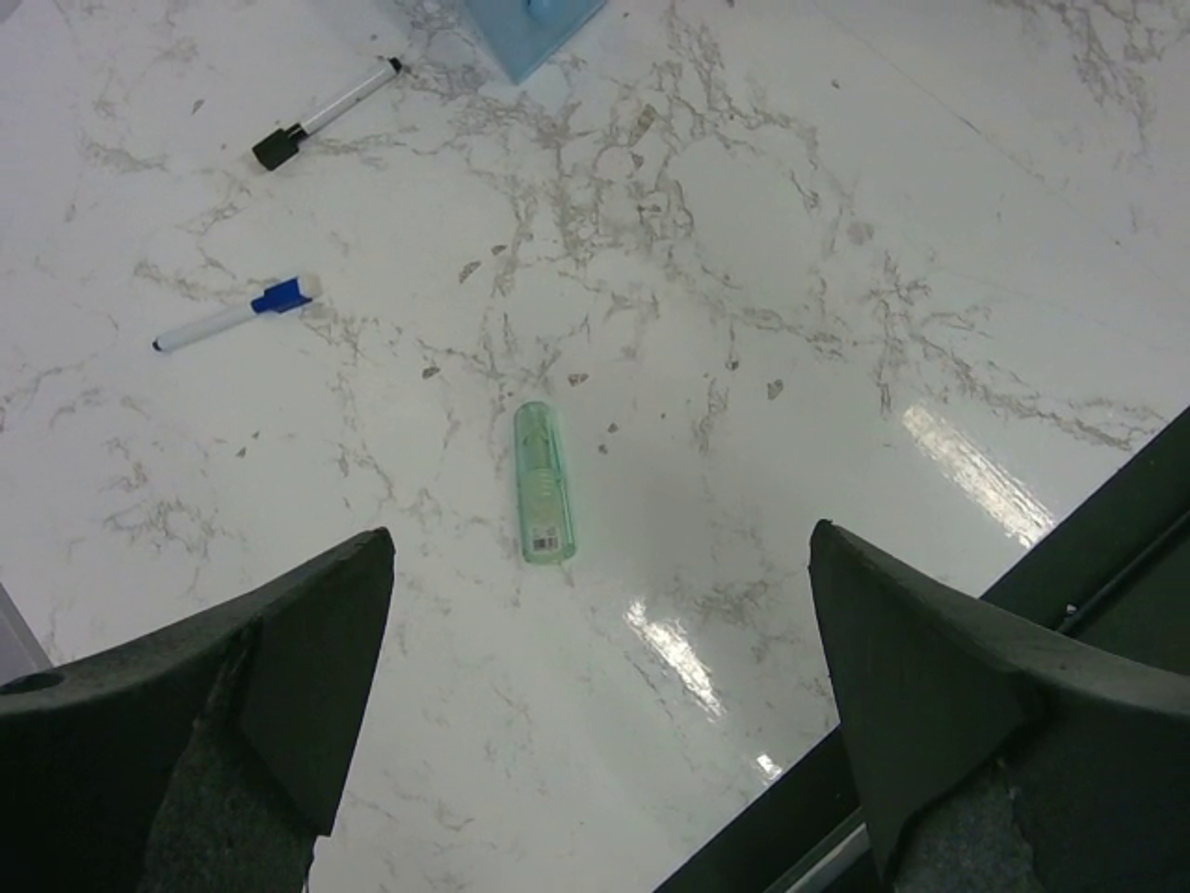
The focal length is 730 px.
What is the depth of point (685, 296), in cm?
39.0
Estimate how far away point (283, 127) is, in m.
0.45
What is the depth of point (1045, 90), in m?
0.37
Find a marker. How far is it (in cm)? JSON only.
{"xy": [274, 149], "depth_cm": 43.8}
